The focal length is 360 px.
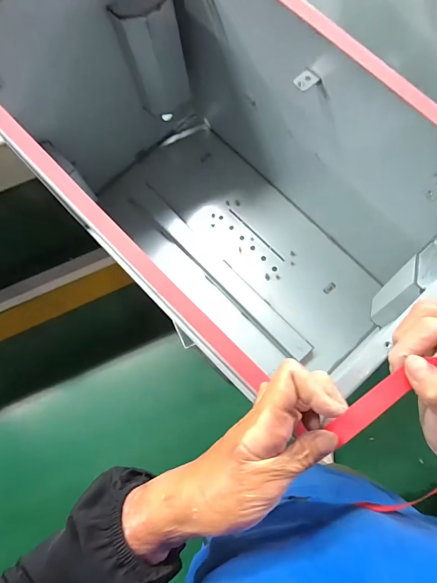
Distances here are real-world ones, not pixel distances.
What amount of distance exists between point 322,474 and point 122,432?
1.140 meters

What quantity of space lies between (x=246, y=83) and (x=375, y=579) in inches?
23.45

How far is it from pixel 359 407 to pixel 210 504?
112 millimetres

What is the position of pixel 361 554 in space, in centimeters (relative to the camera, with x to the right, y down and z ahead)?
(9.6, 17.5, 20.3)

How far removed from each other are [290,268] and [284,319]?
0.308 feet

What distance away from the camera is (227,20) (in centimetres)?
50.8

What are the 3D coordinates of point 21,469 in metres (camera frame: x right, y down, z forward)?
(-0.772, 0.721, 1.379)

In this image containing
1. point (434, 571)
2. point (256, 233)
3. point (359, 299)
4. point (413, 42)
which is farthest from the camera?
point (256, 233)

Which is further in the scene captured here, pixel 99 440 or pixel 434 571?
pixel 99 440

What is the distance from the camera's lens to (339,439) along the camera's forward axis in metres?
0.207

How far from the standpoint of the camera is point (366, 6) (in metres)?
0.539

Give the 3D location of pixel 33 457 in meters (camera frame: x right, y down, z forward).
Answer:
(-0.726, 0.674, 1.385)

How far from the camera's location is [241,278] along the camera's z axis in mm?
629

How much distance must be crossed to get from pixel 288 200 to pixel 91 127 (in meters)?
0.341

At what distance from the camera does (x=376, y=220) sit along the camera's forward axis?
1.676 feet

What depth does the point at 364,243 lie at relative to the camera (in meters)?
0.577

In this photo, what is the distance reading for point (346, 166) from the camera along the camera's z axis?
494mm

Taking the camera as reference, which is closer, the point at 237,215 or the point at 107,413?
the point at 237,215

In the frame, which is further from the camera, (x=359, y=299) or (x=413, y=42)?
(x=359, y=299)

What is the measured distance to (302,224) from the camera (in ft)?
2.148

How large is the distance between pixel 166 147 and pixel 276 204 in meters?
0.240

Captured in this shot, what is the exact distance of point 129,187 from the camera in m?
0.706

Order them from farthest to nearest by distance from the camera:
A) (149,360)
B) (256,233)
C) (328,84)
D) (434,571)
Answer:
(149,360)
(256,233)
(328,84)
(434,571)
